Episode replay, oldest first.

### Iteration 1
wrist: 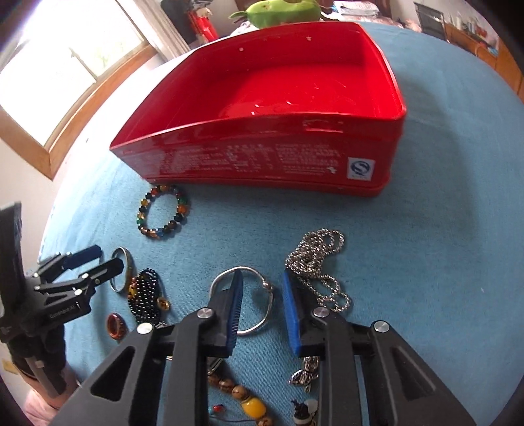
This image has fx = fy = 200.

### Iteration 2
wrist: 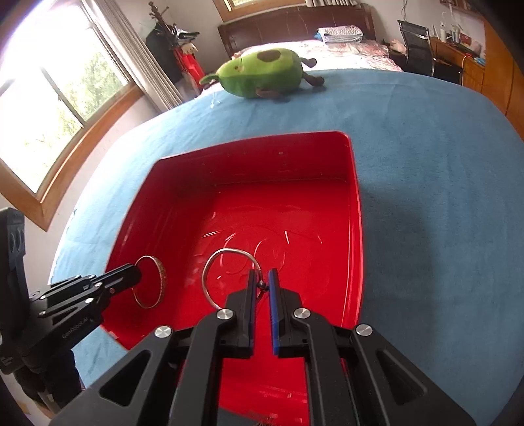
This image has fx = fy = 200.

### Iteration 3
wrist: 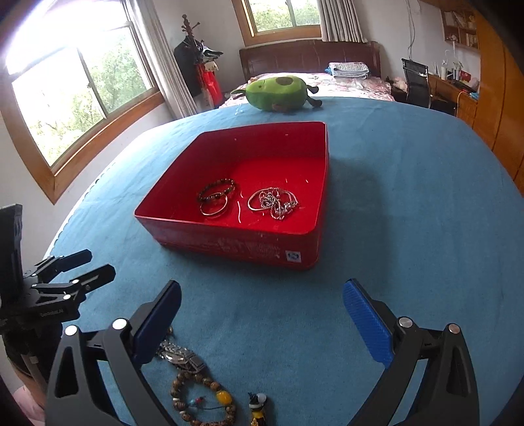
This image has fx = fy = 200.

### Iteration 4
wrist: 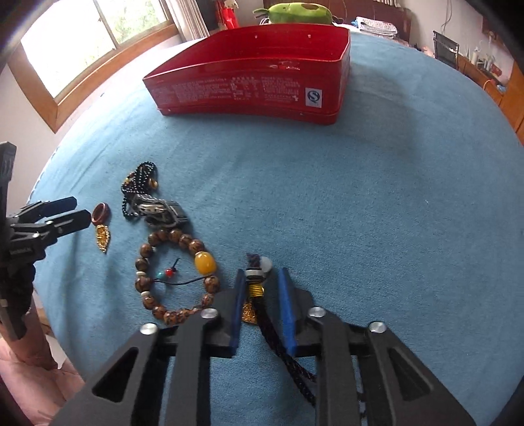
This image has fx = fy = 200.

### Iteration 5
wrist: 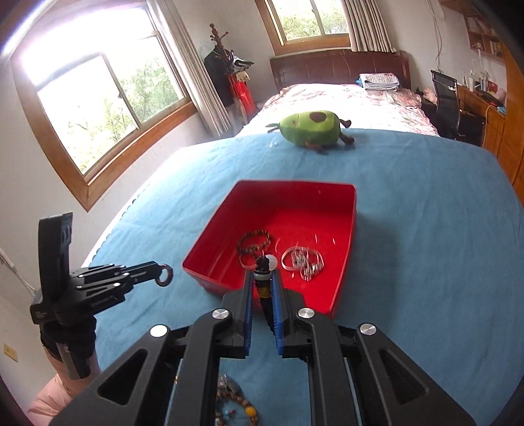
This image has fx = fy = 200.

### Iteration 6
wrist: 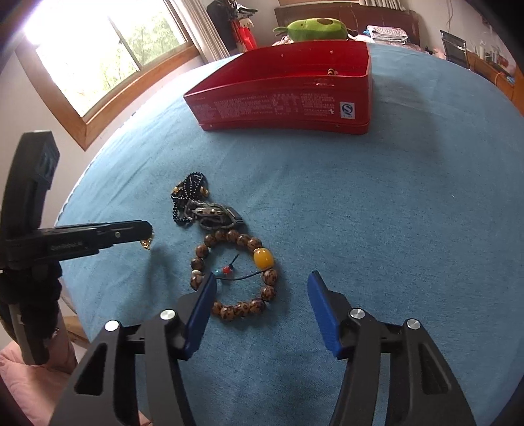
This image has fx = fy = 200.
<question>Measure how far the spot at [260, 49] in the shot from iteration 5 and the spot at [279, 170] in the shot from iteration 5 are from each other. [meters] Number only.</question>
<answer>2.616</answer>
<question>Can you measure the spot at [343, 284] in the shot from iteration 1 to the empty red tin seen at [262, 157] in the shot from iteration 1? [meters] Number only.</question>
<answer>0.092</answer>
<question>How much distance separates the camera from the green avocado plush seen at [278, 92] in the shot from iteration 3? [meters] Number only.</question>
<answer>0.467</answer>
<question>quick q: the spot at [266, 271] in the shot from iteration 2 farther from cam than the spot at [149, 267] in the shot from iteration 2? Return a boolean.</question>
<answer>false</answer>
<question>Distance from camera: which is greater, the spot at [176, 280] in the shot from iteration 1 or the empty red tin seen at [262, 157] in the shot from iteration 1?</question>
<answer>spot at [176, 280] in the shot from iteration 1</answer>
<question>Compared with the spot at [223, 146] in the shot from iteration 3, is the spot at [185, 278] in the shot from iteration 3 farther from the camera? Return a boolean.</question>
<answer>false</answer>
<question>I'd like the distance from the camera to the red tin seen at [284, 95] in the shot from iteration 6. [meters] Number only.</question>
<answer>0.181</answer>
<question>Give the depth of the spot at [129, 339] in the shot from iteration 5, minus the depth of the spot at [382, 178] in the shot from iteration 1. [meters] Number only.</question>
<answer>0.206</answer>
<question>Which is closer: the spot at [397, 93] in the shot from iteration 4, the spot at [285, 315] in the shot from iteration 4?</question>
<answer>spot at [285, 315] in the shot from iteration 4</answer>
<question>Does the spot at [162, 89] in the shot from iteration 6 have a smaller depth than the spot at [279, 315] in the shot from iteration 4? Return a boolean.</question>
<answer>false</answer>
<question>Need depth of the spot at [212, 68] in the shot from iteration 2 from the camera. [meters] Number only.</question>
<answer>1.982</answer>
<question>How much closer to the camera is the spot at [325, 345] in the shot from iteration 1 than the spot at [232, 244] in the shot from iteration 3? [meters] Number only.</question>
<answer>0.153</answer>
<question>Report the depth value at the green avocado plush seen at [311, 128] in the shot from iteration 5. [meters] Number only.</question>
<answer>0.505</answer>
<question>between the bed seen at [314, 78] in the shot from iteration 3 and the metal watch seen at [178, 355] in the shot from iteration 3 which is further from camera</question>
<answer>bed</answer>
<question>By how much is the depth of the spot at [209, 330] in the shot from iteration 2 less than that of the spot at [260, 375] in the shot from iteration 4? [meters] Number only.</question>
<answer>0.035</answer>
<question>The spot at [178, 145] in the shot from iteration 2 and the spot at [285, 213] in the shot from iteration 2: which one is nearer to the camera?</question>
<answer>spot at [285, 213] in the shot from iteration 2</answer>
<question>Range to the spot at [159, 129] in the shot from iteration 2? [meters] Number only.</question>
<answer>0.499</answer>
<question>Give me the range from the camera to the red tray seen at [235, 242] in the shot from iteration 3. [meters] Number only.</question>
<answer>0.206</answer>
